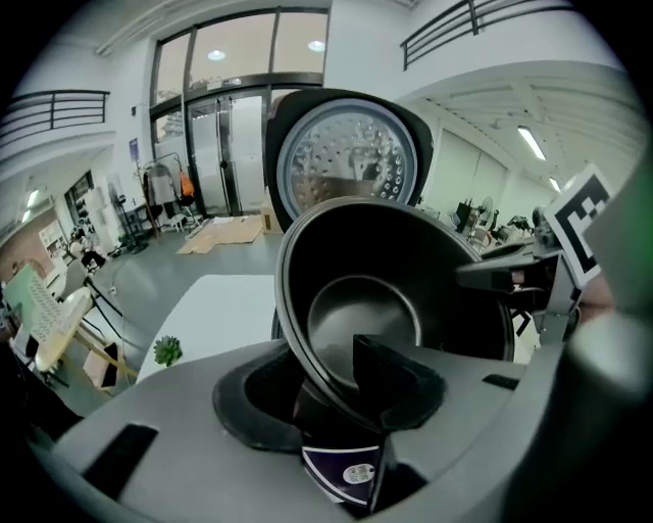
Give me the direct distance from the point at x=244, y=273 to the point at x=200, y=208.
A) 3.23 m
B) 1.59 m
C) 2.27 m
D) 4.60 m
C
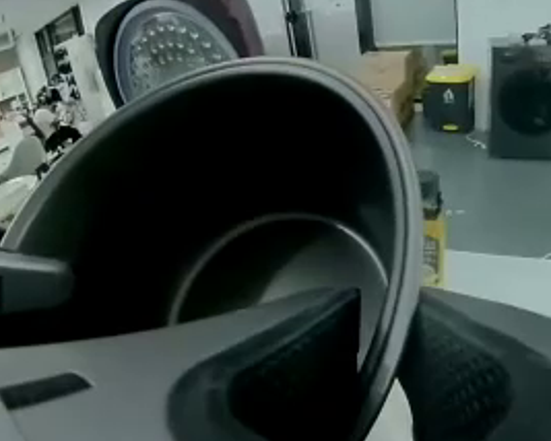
Give me the direct distance from the point at x=205, y=48 to the point at x=349, y=54.
A) 0.77 m
B) 1.22 m
C) 3.10 m
D) 1.95 m
C
